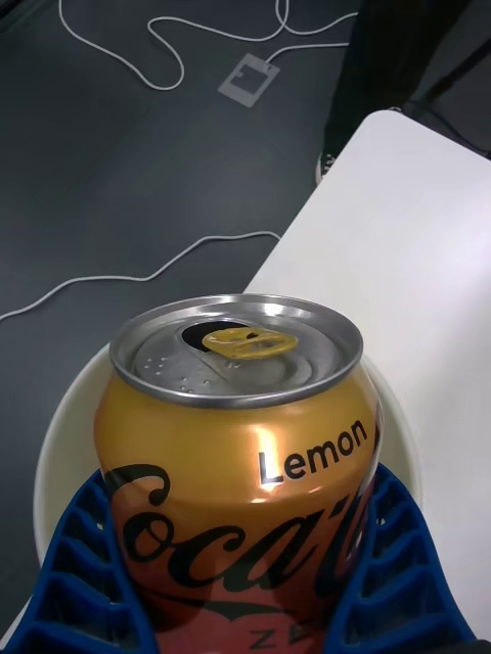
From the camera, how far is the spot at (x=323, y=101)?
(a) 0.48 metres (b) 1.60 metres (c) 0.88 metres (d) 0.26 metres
(b)
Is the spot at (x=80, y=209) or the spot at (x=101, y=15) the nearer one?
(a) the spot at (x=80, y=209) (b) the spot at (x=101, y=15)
(a)
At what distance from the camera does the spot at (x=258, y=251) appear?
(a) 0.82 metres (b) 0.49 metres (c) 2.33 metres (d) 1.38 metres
(d)
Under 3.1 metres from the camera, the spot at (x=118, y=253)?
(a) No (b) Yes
(b)
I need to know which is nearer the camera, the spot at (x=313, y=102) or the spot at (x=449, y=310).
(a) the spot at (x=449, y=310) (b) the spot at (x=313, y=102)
(a)
